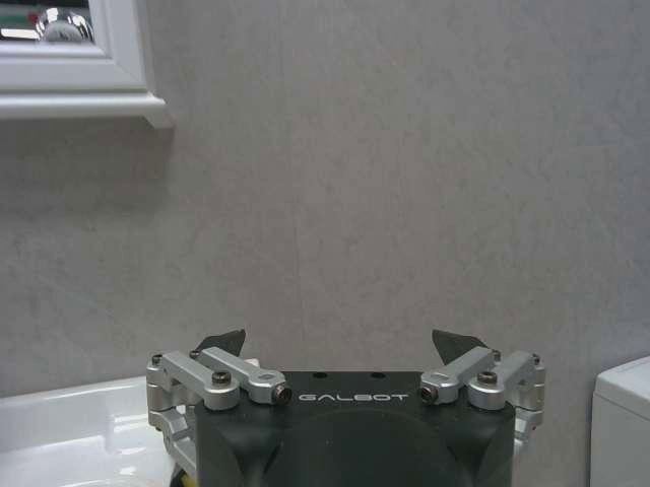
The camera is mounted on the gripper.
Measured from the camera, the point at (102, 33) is 43.4 centimetres away.
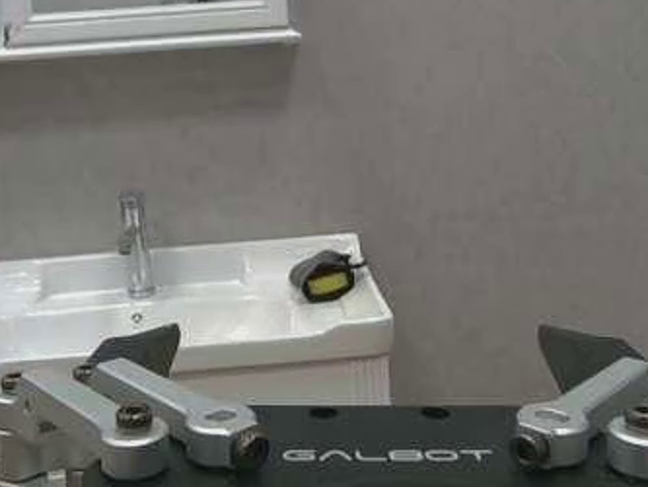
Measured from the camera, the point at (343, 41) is 138.4 centimetres away.
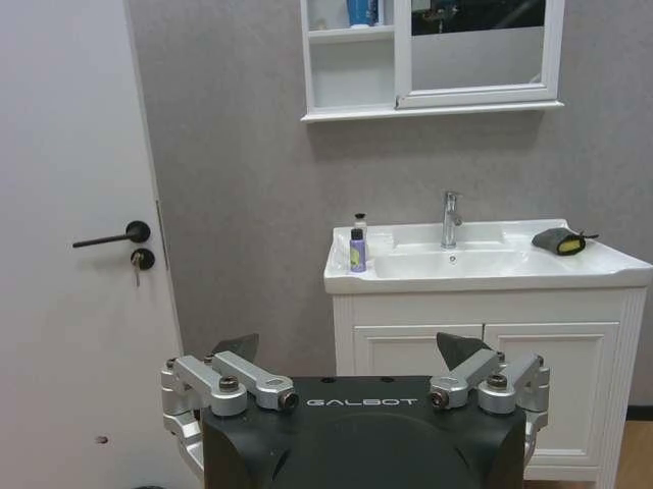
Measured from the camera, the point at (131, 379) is 99.8 centimetres away.
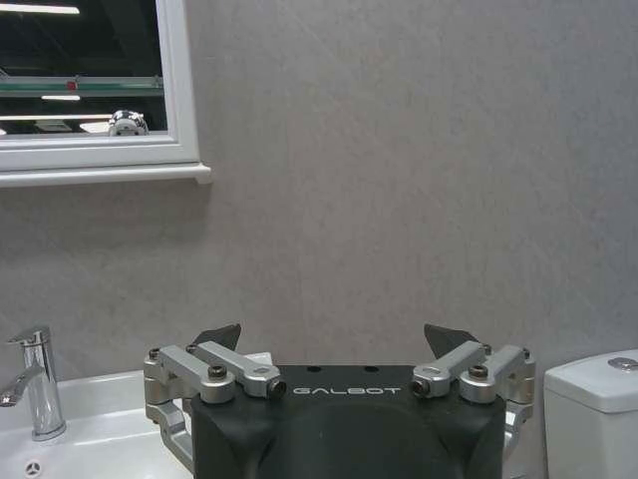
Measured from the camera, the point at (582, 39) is 100.6 centimetres away.
